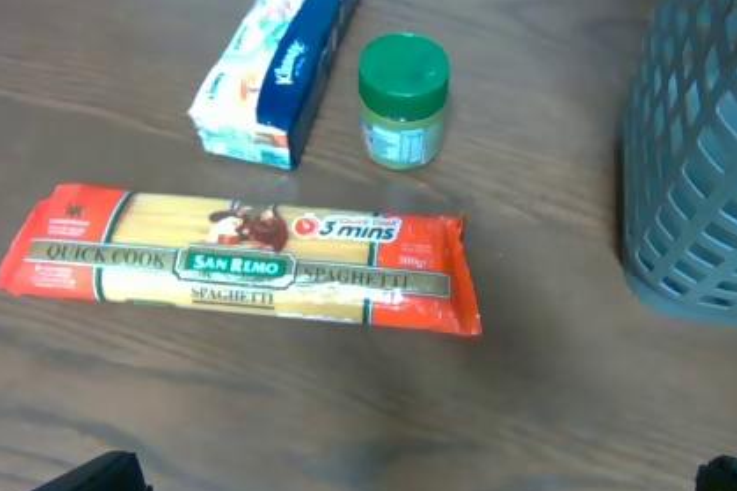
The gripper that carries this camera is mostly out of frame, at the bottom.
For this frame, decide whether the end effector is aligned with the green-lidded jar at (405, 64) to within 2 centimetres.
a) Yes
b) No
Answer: b
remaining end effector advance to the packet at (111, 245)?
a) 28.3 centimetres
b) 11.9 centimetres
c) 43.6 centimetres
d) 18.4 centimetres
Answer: a
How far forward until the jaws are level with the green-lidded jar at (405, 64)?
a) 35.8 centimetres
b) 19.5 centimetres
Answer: a
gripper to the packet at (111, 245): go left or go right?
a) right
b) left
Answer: b
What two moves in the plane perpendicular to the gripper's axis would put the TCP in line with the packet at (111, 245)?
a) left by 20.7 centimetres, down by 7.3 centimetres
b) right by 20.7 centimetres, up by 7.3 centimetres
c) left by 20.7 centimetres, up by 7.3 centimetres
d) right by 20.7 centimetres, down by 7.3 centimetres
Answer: a
